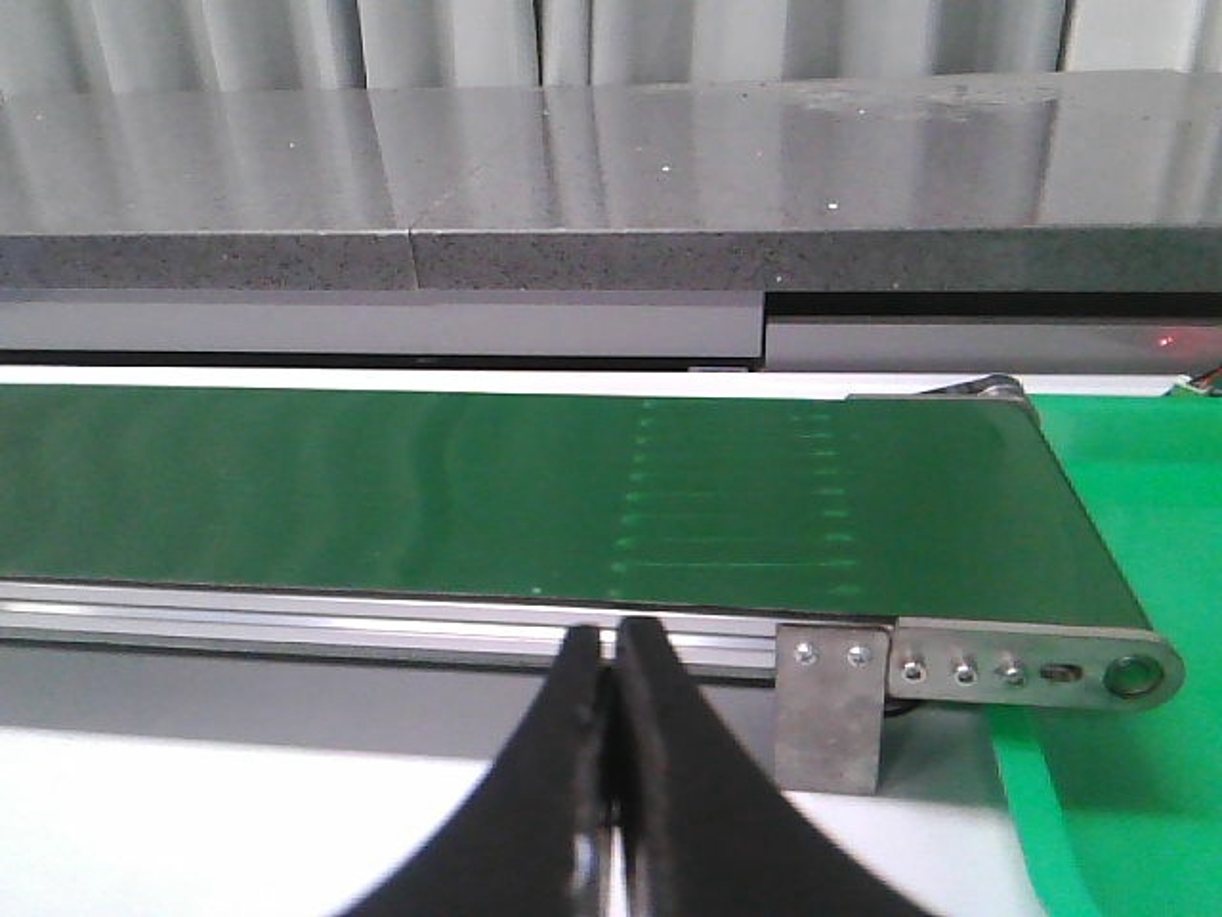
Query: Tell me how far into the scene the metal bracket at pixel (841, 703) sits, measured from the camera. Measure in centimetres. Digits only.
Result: 30.1
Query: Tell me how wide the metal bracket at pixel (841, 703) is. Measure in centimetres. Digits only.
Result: 3.3
